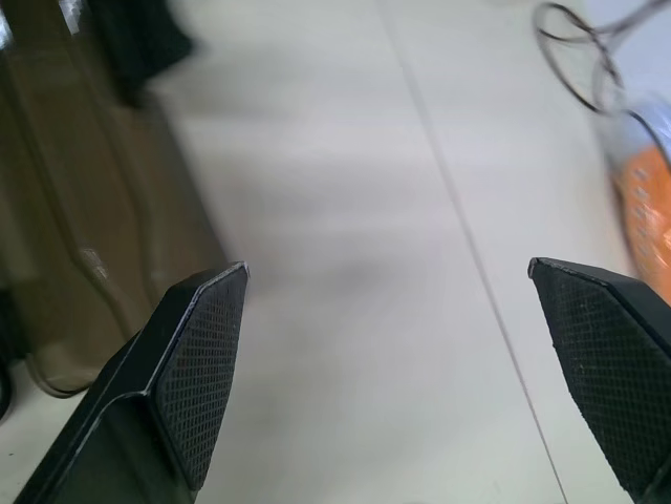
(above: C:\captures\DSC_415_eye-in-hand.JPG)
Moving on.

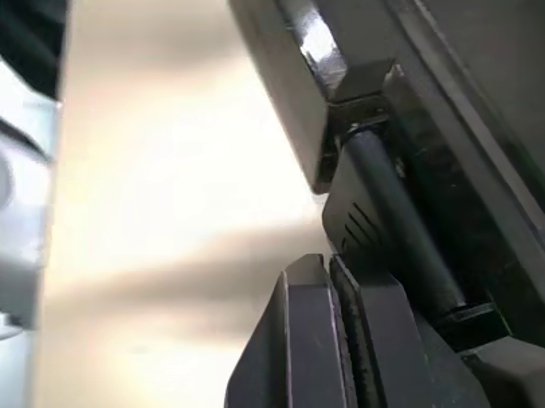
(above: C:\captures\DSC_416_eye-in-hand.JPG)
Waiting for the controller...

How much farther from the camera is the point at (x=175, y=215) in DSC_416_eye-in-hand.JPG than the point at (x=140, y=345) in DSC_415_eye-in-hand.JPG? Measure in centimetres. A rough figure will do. 6
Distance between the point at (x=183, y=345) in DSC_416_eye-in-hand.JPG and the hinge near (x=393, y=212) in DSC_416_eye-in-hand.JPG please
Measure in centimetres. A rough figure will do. 5
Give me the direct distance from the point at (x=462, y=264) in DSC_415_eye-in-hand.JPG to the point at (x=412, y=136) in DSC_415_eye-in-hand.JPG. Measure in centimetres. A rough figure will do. 11
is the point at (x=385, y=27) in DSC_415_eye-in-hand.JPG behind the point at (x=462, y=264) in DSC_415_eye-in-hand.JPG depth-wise yes
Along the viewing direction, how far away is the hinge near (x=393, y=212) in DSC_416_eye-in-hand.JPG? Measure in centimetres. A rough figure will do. 9
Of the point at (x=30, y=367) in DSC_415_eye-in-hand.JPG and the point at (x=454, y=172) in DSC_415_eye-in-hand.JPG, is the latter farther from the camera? yes
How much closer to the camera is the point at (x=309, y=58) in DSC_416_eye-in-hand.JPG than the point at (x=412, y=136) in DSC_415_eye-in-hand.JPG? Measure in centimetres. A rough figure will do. 23
